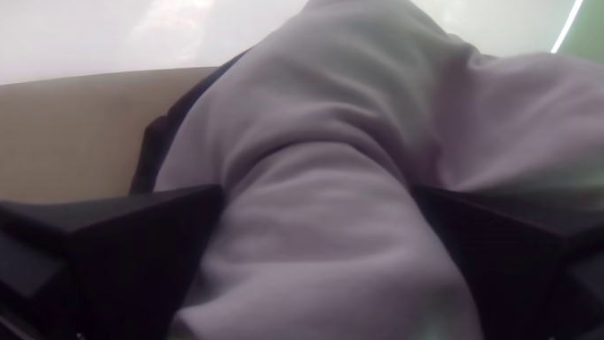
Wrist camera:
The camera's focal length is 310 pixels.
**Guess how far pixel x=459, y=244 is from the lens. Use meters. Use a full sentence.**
Pixel x=459, y=244 is at a depth of 0.075 meters.

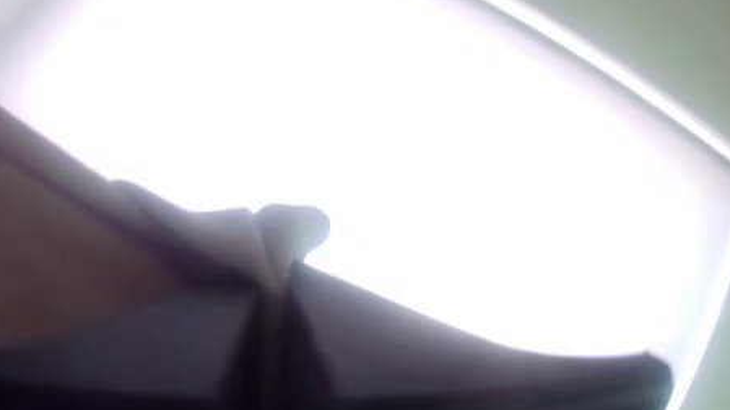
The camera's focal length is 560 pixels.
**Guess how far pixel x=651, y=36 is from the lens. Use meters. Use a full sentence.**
Pixel x=651, y=36 is at a depth of 0.942 meters.

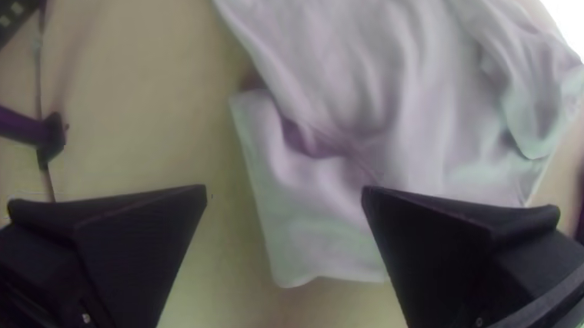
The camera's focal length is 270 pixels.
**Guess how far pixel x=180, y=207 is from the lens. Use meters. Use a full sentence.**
Pixel x=180, y=207 is at a depth of 0.088 meters.

